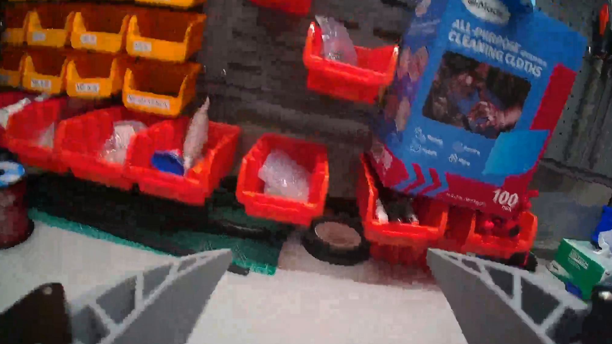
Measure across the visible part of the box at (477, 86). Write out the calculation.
Real size ≈ 22.2 cm
Opposite edges: (433, 197), (509, 8)
Size in the image = sqrt((509 - 433)^2 + (197 - 8)^2) = 204 px
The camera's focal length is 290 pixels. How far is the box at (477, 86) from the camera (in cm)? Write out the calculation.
Distance = focal length * real size / size in the image = 290 * 22.2 / 204 = 31.6 cm
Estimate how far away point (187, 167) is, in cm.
40.3
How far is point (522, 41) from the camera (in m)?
0.287
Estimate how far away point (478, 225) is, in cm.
37.8
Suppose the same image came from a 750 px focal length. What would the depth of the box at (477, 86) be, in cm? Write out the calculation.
Distance = focal length * real size / size in the image = 750 * 22.2 / 204 = 81.6 cm
